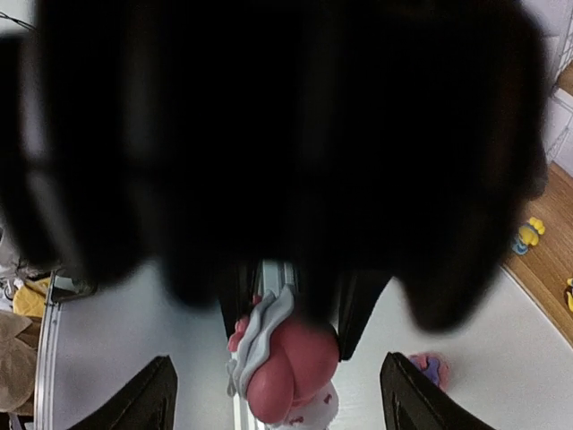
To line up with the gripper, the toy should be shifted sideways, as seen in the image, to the left.
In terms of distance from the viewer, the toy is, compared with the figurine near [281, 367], farther.
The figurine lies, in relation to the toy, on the left side of it in the image.
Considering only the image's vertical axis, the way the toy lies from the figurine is up.
